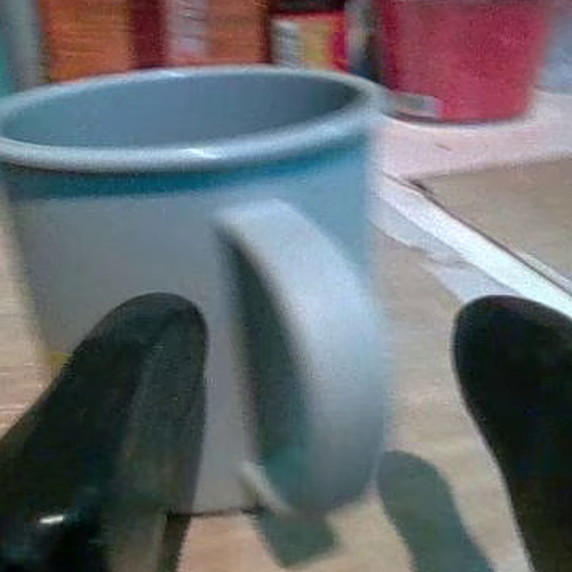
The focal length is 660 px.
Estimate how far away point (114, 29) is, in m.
0.458
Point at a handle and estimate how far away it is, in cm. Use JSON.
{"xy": [310, 314], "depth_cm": 9.1}
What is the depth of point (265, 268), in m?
0.098
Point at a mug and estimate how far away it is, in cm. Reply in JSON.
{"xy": [210, 186], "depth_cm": 10.2}
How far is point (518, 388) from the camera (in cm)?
8.8
